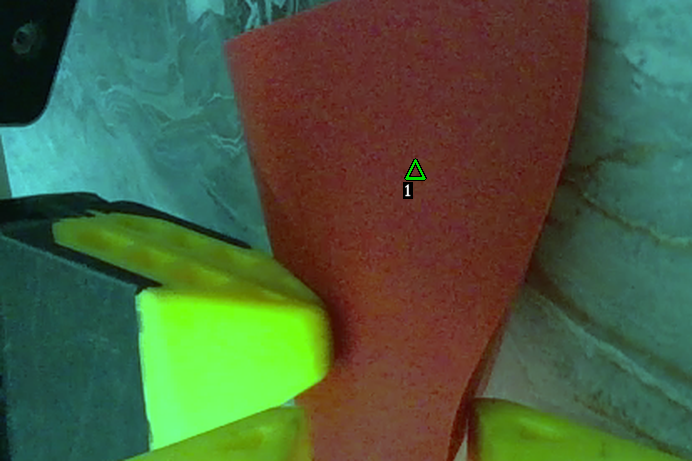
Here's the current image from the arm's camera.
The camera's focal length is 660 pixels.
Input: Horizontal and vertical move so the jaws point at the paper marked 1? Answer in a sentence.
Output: The offset is 0.004 metres right and 0.027 metres up.
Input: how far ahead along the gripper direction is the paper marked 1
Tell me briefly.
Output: 0.031 metres or so.
